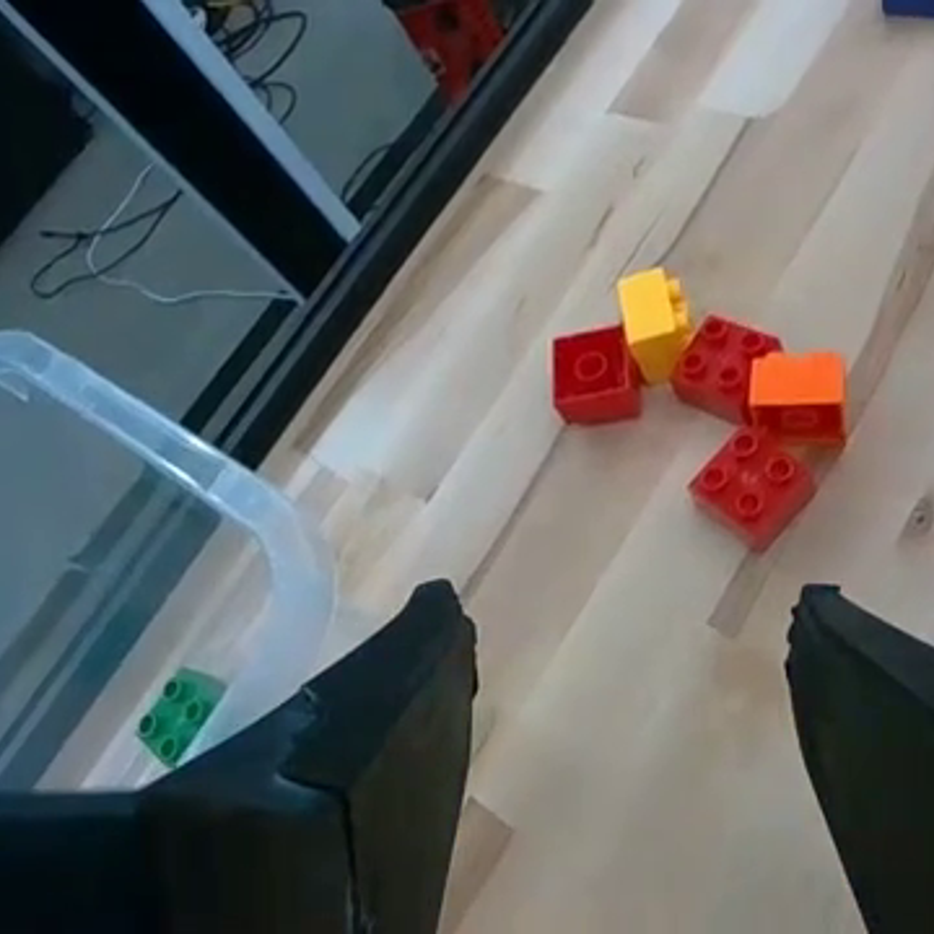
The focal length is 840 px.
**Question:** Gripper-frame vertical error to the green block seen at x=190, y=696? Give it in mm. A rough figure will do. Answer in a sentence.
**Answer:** You'd move 144 mm down.

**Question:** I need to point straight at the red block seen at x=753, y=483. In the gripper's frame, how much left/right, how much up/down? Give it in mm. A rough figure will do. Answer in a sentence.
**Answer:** The gripper should go 58 mm to the right and 48 mm down.

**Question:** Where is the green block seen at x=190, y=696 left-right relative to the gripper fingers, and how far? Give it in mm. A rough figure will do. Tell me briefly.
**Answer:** 159 mm to the left, more or less.

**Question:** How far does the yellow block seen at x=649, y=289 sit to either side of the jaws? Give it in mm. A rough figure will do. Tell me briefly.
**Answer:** Probably 25 mm to the right.

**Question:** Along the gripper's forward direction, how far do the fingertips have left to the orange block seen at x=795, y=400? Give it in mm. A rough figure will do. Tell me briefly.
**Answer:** 185 mm ahead.

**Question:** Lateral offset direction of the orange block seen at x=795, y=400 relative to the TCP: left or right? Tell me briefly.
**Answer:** right

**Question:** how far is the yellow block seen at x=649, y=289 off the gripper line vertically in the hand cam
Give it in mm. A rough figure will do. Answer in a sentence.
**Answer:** You need 11 mm up.

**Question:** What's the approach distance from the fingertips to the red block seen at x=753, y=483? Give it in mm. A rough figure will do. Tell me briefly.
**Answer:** Estimated 181 mm.

